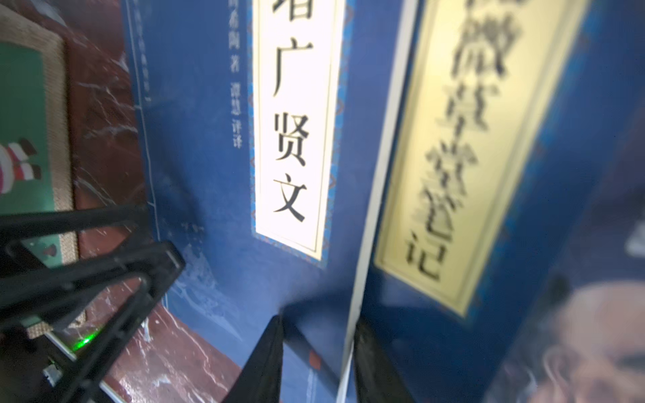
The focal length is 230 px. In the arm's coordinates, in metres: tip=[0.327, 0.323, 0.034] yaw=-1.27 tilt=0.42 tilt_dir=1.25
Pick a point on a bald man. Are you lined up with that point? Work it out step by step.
Bald man: pixel (583, 370)
Spot straight below the gripper: (318, 327)
Offset right in the image ≈ 0.088 m
Offset up in the image ≈ 0.004 m
Image right, in the arm's axes = (cos(yaw), sin(yaw)) = (cos(-1.27), sin(-1.27)) = (0.296, -0.955)
Image up, in the arm's axes = (-sin(yaw), cos(yaw)) = (0.955, 0.296)
Move = offset right × image right + offset up × image up = 0.088 × (0.296, -0.955) + 0.004 × (0.955, 0.296) = (0.030, -0.083) m
New position = tip + move = (0.327, 0.323) + (0.030, -0.083) = (0.357, 0.240) m
Length of the move = √(0.030² + (-0.083)²) = 0.088 m
Lined up (within 0.02 m)? 0.088 ≥ 0.02, so no
